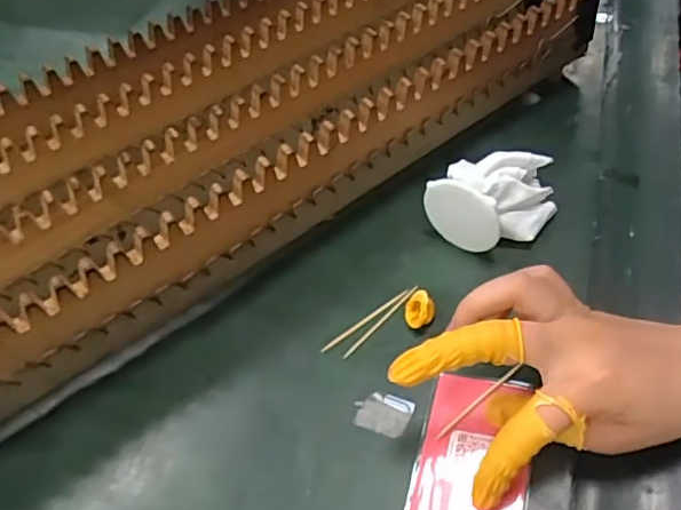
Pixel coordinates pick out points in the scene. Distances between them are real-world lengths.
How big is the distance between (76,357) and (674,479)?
0.313m

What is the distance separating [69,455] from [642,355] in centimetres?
29.4

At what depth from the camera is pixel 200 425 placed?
14.19 inches

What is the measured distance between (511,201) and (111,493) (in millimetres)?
264

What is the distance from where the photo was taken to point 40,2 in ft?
2.070

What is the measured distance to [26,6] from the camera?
0.629 metres

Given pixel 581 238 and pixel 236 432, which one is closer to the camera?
pixel 236 432

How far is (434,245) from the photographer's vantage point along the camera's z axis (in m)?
0.407

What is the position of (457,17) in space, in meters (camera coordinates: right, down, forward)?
(0.087, -0.173, 0.447)

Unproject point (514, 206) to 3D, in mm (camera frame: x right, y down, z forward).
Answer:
(111, -31, 386)

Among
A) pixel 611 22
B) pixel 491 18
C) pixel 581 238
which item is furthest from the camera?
pixel 611 22

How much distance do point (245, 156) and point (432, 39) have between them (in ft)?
0.513

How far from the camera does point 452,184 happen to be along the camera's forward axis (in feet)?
1.203

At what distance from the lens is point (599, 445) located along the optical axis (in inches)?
11.50

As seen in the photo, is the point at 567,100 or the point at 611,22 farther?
the point at 611,22

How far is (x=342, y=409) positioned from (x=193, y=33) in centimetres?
28.2

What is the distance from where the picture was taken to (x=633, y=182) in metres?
0.425

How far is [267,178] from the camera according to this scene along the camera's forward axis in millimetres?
364

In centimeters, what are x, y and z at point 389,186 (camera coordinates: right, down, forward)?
(3.6, -4.6, 42.0)

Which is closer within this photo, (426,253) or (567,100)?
(426,253)

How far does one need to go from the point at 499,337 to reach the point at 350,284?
0.127m

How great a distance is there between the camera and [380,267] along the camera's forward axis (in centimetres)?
40.0

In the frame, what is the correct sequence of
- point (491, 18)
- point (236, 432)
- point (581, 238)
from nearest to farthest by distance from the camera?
point (236, 432) < point (581, 238) < point (491, 18)
